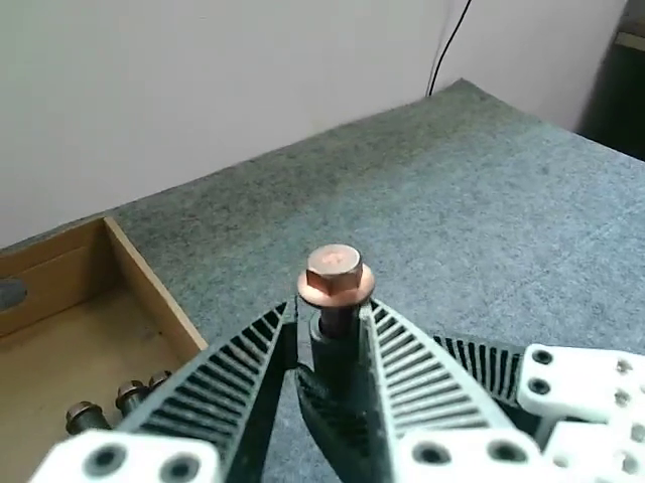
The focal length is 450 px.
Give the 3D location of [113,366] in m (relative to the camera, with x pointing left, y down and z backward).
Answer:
(0.143, 0.087, -0.314)

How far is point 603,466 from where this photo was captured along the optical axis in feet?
0.281

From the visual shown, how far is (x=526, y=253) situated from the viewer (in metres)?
0.411

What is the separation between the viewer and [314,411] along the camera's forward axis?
126 millimetres

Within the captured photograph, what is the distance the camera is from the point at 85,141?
0.394 metres

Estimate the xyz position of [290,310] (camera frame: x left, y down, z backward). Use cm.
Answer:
(0.8, 1.8, -11.9)

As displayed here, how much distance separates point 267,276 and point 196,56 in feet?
0.690

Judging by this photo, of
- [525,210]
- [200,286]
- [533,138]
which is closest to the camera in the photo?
[200,286]

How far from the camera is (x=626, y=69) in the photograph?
974 mm

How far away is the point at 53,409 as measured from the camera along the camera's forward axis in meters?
0.290

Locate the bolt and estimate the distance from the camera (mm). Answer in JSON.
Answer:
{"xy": [335, 275], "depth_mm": 113}

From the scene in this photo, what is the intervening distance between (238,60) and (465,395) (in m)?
0.422

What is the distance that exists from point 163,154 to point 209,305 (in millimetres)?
175

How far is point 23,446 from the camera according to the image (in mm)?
270

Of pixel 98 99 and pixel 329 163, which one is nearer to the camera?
pixel 98 99

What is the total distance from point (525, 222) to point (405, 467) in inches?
16.58

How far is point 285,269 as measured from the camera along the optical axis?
0.389 meters

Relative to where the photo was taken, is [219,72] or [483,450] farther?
[219,72]
